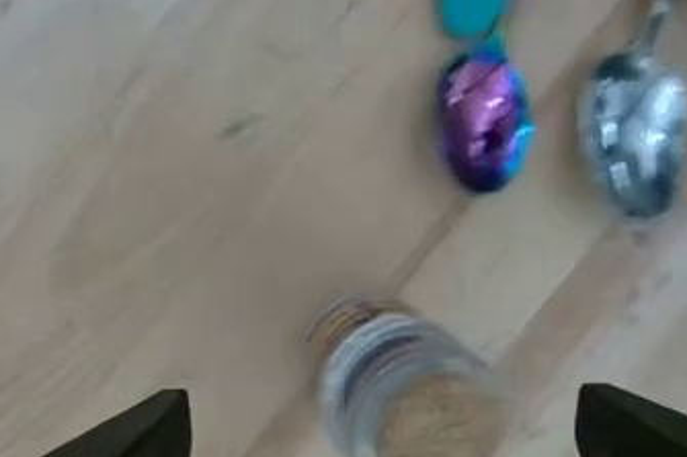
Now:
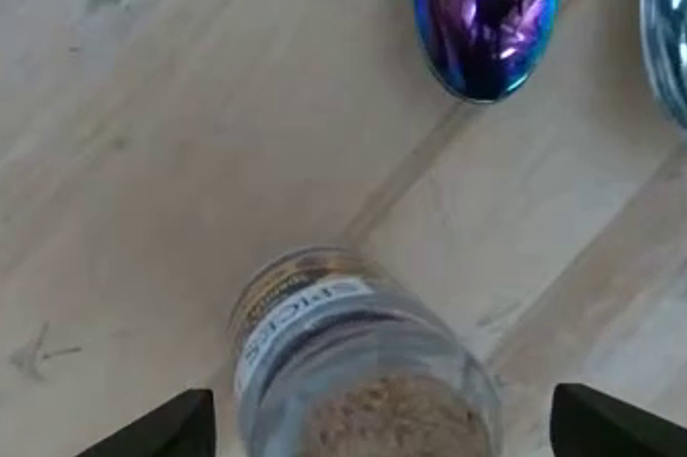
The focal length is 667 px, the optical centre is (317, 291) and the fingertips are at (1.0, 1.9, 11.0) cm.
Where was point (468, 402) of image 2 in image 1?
[484, 391]
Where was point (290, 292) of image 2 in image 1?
[357, 325]
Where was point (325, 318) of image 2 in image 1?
[385, 341]
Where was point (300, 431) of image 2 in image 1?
[377, 411]
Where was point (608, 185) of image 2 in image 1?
[570, 245]
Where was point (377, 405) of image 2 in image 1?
[428, 392]
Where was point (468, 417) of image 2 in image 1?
[484, 400]
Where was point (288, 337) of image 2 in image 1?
[361, 354]
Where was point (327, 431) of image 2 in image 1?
[398, 409]
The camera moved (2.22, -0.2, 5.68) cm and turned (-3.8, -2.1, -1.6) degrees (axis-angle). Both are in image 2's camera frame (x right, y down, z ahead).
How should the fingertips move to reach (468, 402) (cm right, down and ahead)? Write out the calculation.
Match in image 1: (484, 391)
Lens distortion: small
Without the rotation = (484, 391) rotated by (3.8, 2.1, 1.6) degrees = (507, 352)
Shift in y = 352 − 402 = -50 px
Pixels from centre = 352 − 291 = 61 px
Depth = (focal length × move down − pixels from centre × move ahead) ÷ shift = (667 × (-0.2) − 61 × 5.68) ÷ (-50) = (-133.4 − 346.48) ÷ (-50) = -479.88 ÷ (-50) = 9.6 cm
Right of the camera = (x − centre x) × depth ÷ focal length = (468 − 317) × 9.6 ÷ 667 = 2.2 cm
Down from the camera = (y − centre y) × depth ÷ focal length = (402 − 291) × 9.6 ÷ 667 = 1.6 cm
Offset = (right, down, depth) − fingertips = (2.2, 1.6, 9.6) − (1.0, 1.9, 11.0) = (1.2, -0.3, -1.4) cm
Between the fingers? yes
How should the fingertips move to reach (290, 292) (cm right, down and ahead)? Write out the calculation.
Match in image 1: (357, 325)
Lens distortion: small
Without the rotation = (357, 325) rotated by (3.8, 2.1, 1.6) degrees = (381, 282)
Shift in x = 381 − 290 = 91 px
Pixels from centre = 381 − 317 = 64 px
Depth = (focal length × move right − pixels from centre × move ahead) ÷ shift = (667 × 2.22 − 64 × 5.68) ÷ 91 = (1480.74 − 363.52) ÷ 91 = 1117.22 ÷ 91 = 12.3 cm
Right of the camera = (x − centre x) × depth ÷ focal length = (290 − 317) × 12.3 ÷ 667 = -0.5 cm
Down from the camera = (y − centre y) × depth ÷ focal length = (292 − 291) × 12.3 ÷ 667 = 0.0 cm
Offset = (right, down, depth) − fingertips = (-0.5, 0.0, 12.3) − (1.0, 1.9, 11.0) = (-1.5, -1.9, 1.3) cm
Between the fingers? no
